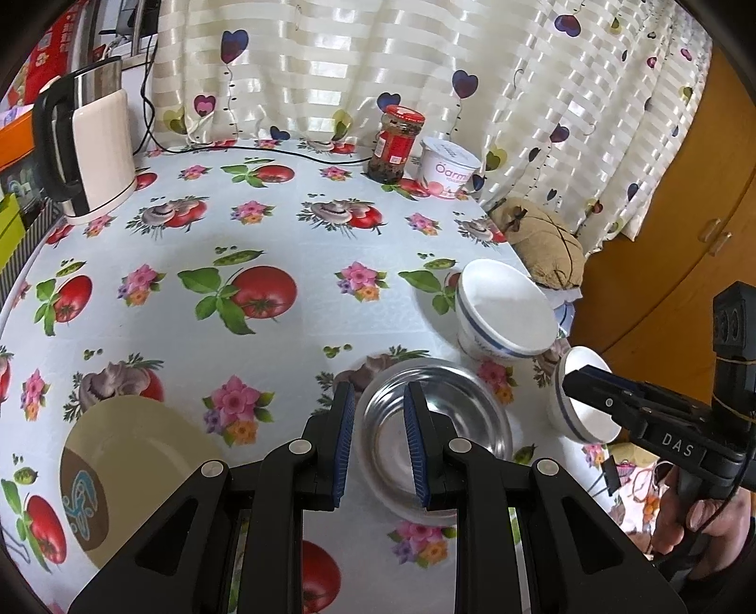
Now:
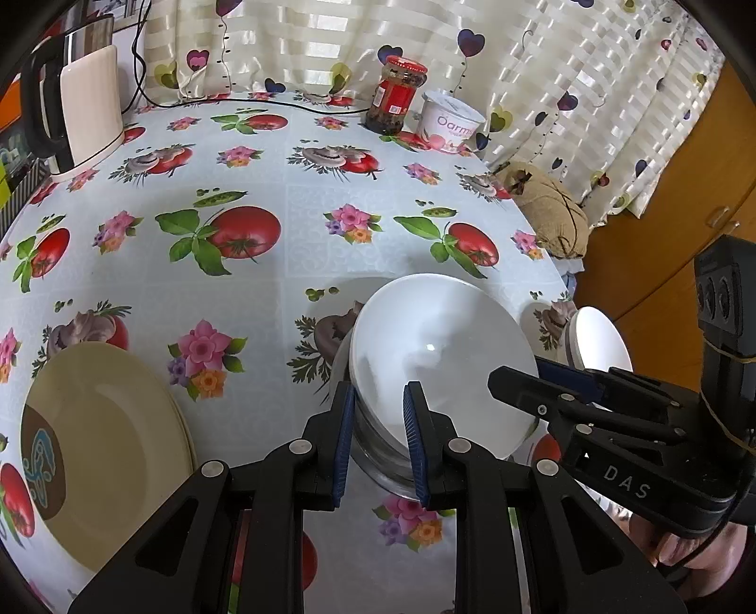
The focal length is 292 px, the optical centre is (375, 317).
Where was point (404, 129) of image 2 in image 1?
[405, 176]
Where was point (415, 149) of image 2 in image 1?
[415, 197]
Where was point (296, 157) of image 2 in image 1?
[306, 213]
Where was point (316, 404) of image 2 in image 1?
hidden
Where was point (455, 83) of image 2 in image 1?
[451, 125]
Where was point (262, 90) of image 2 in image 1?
[268, 137]
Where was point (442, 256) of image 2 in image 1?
[443, 308]
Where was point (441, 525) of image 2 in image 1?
[446, 545]
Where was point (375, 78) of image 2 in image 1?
[375, 125]
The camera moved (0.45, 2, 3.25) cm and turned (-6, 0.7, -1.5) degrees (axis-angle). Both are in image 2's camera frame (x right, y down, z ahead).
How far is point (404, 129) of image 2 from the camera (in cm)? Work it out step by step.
In image 1: (405, 176)
Lens distortion: too large to triangulate
Estimated depth ≈ 45.0 cm
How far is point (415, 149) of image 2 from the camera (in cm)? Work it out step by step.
In image 1: (415, 197)
Lens distortion: too large to triangulate
Estimated depth ≈ 41.1 cm
